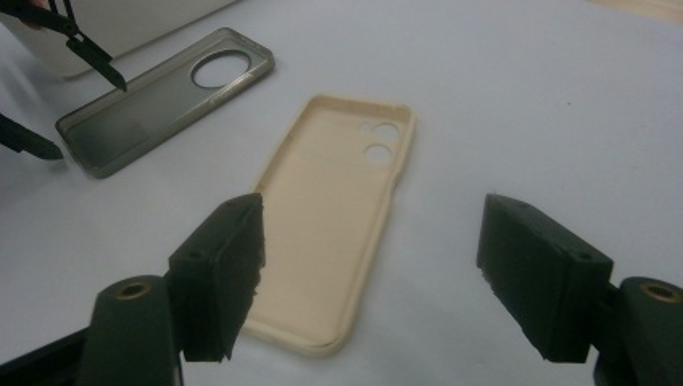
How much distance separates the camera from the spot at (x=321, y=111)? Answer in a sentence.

The distance from the camera to the spot at (x=321, y=111) is 0.260 m.

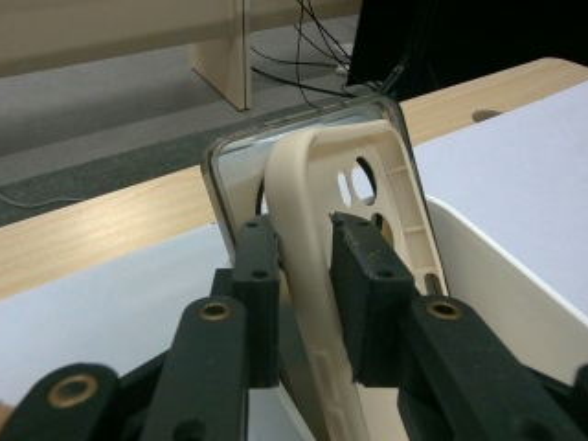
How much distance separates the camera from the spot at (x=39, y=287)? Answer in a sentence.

The distance from the camera to the spot at (x=39, y=287) is 0.238 m.

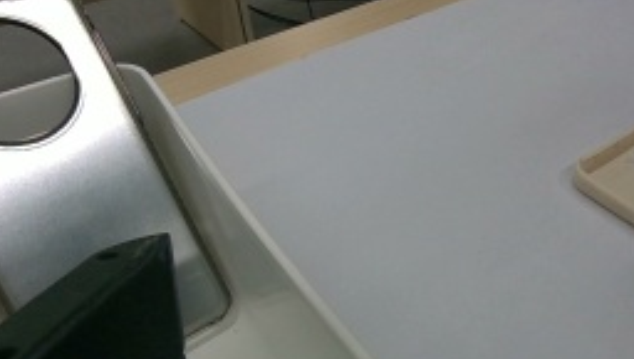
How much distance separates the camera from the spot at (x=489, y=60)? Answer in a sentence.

The distance from the camera to the spot at (x=489, y=60) is 0.425 m.

